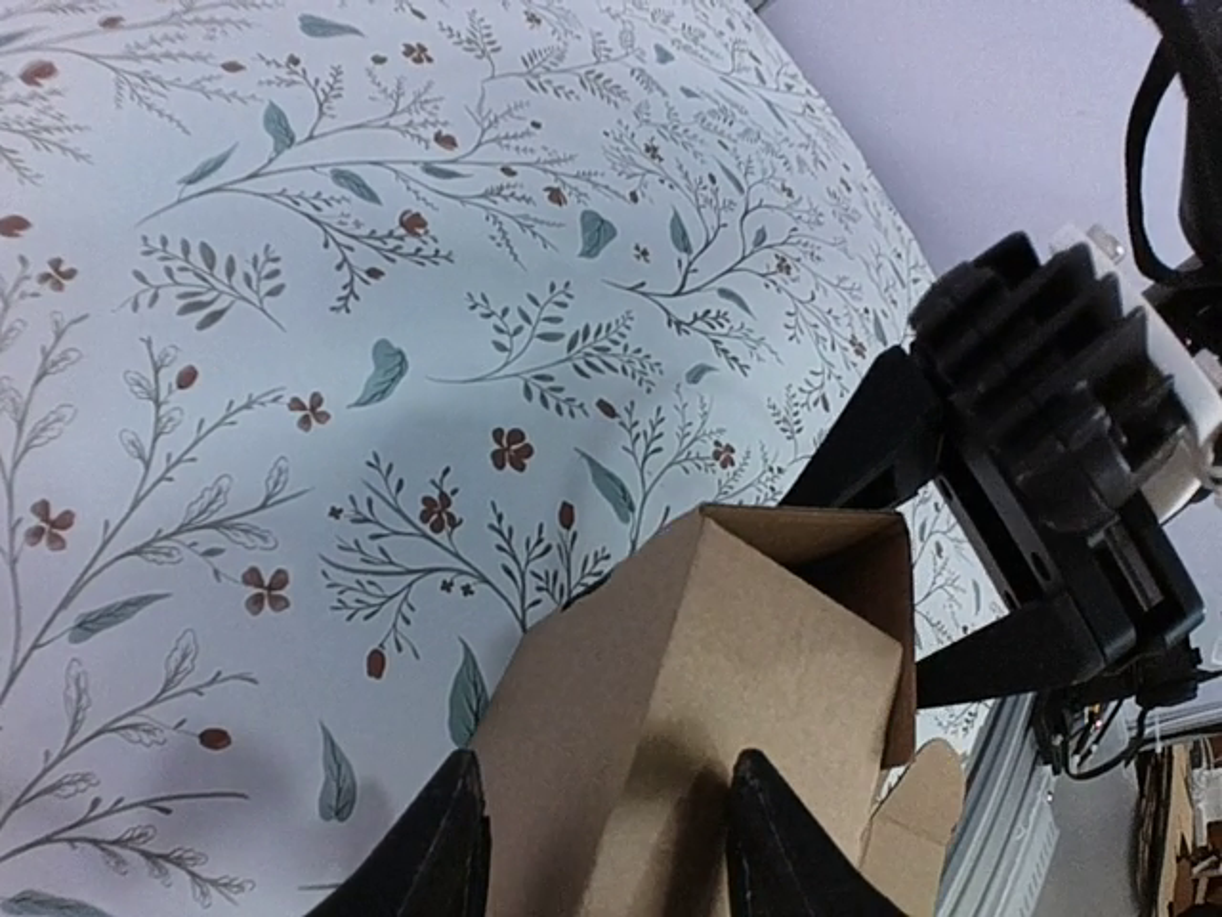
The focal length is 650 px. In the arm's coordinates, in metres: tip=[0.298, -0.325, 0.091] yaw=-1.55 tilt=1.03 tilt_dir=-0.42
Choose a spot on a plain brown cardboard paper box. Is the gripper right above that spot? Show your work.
Plain brown cardboard paper box: pixel (707, 654)
Where the gripper would land: (607, 785)
Error right in the image ≈ 0.013 m
Error up in the image ≈ 0.021 m
Image right, in the arm's axes = (cos(yaw), sin(yaw)) = (cos(-1.55), sin(-1.55)) = (0.021, -1.000)
Image up, in the arm's axes = (-sin(yaw), cos(yaw)) = (1.000, 0.021)
Move = error right · image right + error up · image up = 0.013 · (0.021, -1.000) + 0.021 · (1.000, 0.021) = (0.021, -0.013) m
Target = tip + move = (0.298, -0.325) + (0.021, -0.013) = (0.319, -0.338) m
Distance to move = √(0.021² + (-0.013)²) = 0.025 m
Lined up (within 0.02 m)? 0.025 ≥ 0.02, so no
